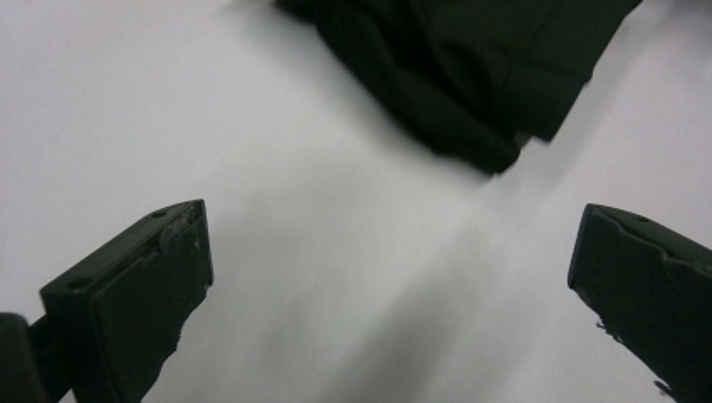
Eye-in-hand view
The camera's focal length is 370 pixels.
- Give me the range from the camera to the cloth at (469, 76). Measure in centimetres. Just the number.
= 15.4
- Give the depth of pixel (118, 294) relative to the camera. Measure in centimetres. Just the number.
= 6.0
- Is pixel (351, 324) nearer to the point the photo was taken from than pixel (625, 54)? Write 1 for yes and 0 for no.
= 1
